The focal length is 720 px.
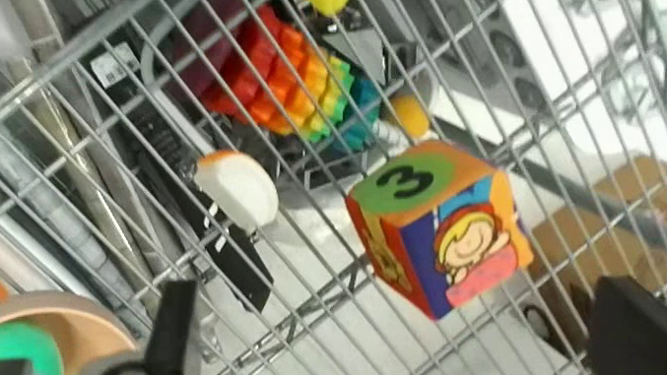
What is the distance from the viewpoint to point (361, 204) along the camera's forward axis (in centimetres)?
46.7

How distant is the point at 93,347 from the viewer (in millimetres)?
429

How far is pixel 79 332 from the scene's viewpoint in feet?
1.371

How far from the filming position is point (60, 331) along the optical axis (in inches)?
16.30

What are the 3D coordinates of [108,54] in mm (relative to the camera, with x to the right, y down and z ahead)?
(-265, -156, 842)

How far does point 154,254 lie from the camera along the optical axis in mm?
1029

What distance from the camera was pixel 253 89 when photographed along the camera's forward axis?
2.730 ft

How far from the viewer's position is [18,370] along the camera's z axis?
0.364 feet

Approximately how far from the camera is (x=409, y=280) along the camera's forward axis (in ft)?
1.492

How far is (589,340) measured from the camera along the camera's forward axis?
169mm

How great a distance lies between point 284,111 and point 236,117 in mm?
100

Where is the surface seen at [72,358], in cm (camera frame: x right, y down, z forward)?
(-16.1, 10.6, 42.9)

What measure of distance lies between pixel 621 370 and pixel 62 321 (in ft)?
1.119

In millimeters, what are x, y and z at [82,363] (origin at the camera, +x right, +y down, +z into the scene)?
(-157, 110, 435)
